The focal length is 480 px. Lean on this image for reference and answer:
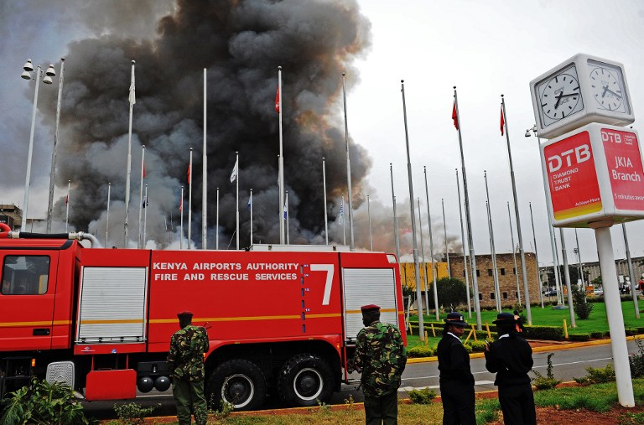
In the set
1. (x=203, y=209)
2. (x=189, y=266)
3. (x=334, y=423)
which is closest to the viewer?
(x=334, y=423)

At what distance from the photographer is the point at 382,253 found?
11438 millimetres

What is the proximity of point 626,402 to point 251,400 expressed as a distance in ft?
23.2

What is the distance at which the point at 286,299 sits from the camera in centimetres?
1048

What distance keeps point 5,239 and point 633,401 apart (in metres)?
12.3

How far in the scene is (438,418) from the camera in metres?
8.23

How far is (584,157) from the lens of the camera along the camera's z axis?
9.48 meters

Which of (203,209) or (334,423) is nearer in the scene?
(334,423)

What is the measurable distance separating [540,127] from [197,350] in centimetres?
827

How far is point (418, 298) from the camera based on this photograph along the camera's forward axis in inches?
961

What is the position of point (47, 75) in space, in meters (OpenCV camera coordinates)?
(-11.02, -5.49, 19.30)

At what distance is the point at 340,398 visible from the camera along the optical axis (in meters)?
11.4

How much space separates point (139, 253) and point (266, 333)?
10.3ft

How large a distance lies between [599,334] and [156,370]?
2156 cm

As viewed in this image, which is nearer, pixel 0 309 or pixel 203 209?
pixel 0 309

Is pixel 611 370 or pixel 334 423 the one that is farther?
pixel 611 370

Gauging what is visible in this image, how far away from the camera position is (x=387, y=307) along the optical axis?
11.2m

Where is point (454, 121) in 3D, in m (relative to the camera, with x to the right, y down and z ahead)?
(6.66, -4.58, 24.09)

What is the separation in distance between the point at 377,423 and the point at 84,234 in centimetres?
757

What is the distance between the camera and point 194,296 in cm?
999

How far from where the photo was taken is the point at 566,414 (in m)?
8.21

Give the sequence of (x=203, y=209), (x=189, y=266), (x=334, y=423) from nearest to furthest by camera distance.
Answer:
1. (x=334, y=423)
2. (x=189, y=266)
3. (x=203, y=209)

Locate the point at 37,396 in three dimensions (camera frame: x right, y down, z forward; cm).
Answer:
(-477, 307, 805)
